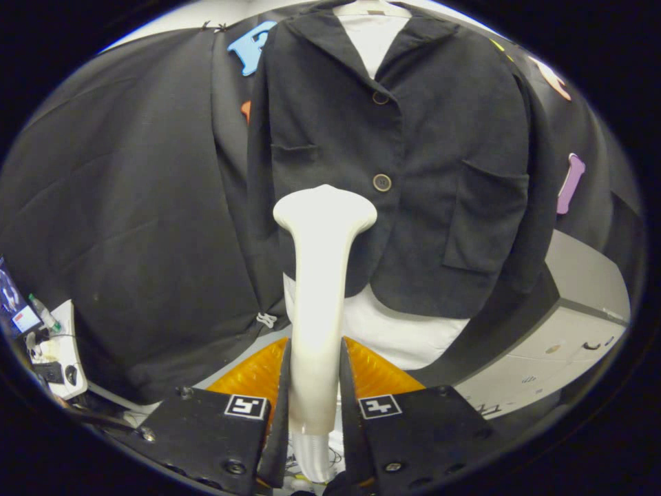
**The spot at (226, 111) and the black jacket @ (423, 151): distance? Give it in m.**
Around 0.866m.

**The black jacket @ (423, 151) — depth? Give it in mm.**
Around 208mm.

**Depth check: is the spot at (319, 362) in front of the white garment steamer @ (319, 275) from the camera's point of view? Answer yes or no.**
Yes.

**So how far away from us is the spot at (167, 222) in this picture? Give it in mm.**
Around 688mm.

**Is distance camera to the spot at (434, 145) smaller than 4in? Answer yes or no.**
No.

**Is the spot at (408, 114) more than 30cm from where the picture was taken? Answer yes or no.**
No.

